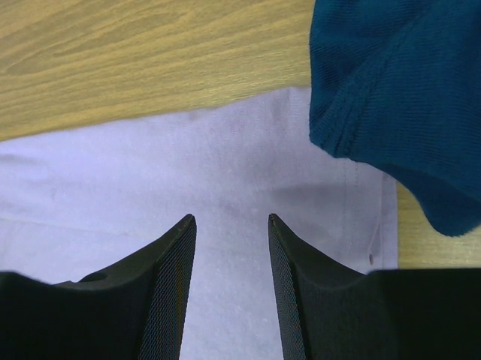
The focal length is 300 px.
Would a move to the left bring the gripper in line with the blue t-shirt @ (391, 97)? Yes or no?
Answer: No.
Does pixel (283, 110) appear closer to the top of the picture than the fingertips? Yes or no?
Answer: Yes.
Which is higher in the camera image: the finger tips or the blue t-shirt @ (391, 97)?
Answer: The blue t-shirt @ (391, 97).
